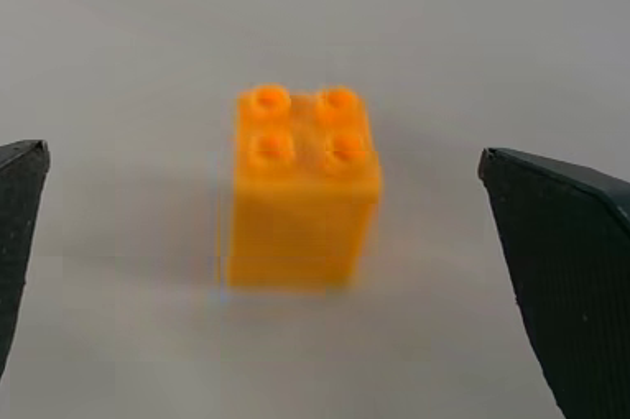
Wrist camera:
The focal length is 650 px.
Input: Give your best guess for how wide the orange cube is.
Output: 3.1 centimeters.
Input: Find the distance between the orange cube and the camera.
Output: 14.7 centimeters.
